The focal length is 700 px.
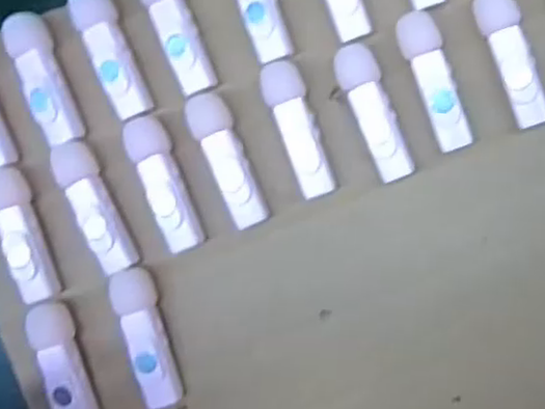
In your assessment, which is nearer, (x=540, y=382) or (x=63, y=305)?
(x=540, y=382)

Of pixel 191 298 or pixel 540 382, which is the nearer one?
pixel 540 382

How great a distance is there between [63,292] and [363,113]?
16.8cm

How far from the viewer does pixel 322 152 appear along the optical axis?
12.72 inches

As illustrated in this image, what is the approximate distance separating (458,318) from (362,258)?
0.05 metres

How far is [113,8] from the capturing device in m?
0.34

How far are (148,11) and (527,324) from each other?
22.9cm

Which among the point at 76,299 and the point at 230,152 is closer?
the point at 230,152

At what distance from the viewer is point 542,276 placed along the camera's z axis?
0.32 metres

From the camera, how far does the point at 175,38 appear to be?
12.93 inches

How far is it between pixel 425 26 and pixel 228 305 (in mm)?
161

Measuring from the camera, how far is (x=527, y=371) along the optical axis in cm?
31.7

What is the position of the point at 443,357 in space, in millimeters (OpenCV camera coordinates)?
(80, 71, 324)

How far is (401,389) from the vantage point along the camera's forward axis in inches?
12.91

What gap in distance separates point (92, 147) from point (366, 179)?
0.435 feet

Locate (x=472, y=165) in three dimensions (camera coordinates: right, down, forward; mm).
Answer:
(93, -18, 317)

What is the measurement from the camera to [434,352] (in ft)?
1.06

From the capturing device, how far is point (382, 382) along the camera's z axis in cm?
33.0

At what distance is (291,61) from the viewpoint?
0.33 m

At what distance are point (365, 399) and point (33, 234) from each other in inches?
6.89

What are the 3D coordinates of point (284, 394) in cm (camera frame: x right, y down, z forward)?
(0.7, 8.9, 34.0)
